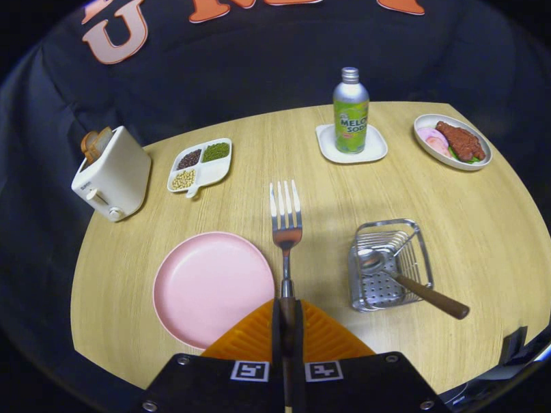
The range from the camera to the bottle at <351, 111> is 316 mm.
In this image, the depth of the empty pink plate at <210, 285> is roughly 313 mm.
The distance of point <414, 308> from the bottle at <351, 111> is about 348 mm.
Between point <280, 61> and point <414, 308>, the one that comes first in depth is point <414, 308>.
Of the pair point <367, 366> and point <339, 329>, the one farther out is point <339, 329>.
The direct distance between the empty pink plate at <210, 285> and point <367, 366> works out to 298 mm.
